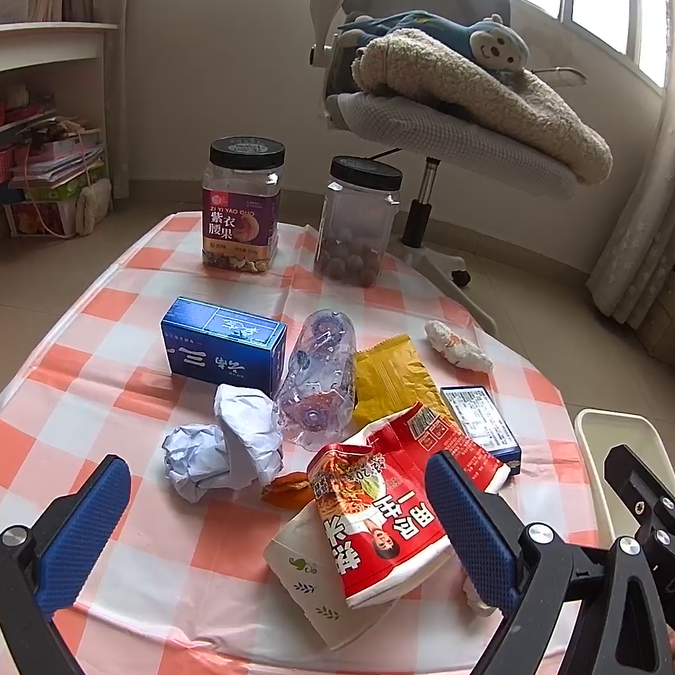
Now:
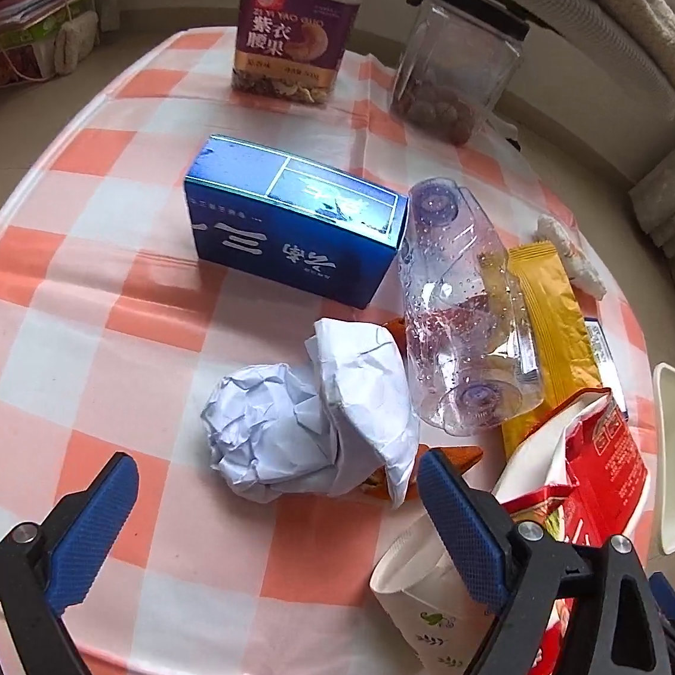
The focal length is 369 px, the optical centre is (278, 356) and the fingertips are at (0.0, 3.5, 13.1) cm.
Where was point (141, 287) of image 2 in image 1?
[136, 386]
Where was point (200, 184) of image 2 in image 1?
[168, 324]
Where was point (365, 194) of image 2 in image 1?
[259, 324]
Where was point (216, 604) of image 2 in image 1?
[160, 570]
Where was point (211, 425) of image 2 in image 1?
[167, 449]
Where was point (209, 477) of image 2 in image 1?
[166, 488]
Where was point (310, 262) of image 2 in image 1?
[230, 368]
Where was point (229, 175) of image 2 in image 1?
[184, 318]
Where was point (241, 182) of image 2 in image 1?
[190, 322]
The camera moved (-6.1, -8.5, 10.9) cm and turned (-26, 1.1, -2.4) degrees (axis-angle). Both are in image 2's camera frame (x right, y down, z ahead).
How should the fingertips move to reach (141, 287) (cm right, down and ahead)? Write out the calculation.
Match in image 1: (136, 386)
Lens distortion: too large to triangulate
Estimated depth ≈ 19.8 cm
Right of the camera ≈ -7.8 cm
Down from the camera ≈ -3.9 cm
From the fingertips = (right, down, depth) − fingertips = (-7.8, -3.9, 19.8) − (0.0, 3.5, 13.1) = (-7.8, -7.4, 6.7) cm
Between the fingers? no
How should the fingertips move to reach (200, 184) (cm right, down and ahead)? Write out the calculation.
Match in image 1: (168, 324)
Lens distortion: too large to triangulate
Estimated depth ≈ 16.0 cm
Right of the camera ≈ -3.7 cm
Down from the camera ≈ -8.2 cm
From the fingertips = (right, down, depth) − fingertips = (-3.7, -8.2, 16.0) − (0.0, 3.5, 13.1) = (-3.7, -11.7, 2.9) cm
Between the fingers? no
